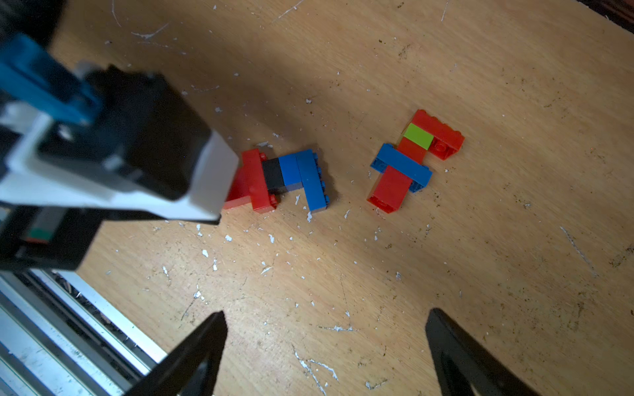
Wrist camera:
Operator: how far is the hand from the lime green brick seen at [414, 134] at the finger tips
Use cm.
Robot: About 22.8 centimetres straight-line.
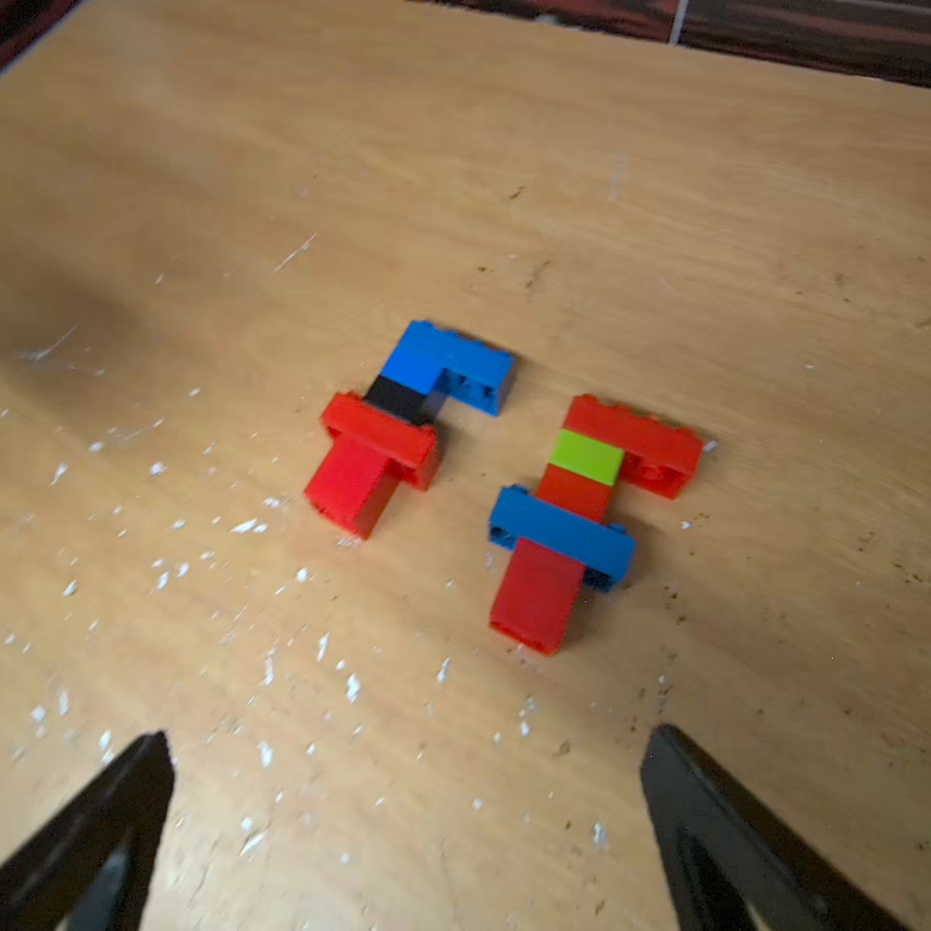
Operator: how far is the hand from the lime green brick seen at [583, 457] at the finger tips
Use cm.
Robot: About 18.8 centimetres straight-line.
